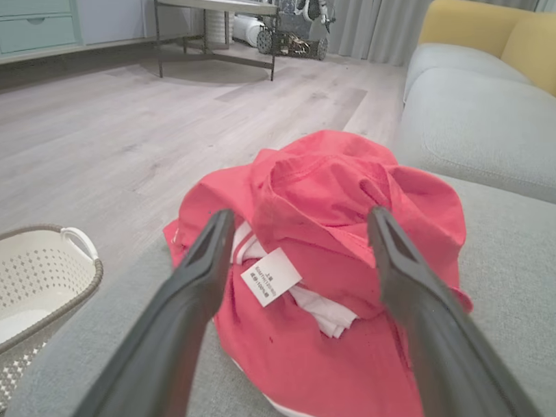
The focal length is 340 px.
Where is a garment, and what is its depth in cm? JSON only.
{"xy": [309, 187], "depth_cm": 22.8}
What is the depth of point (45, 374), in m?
0.216
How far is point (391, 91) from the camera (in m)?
2.467
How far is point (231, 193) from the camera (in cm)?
25.7
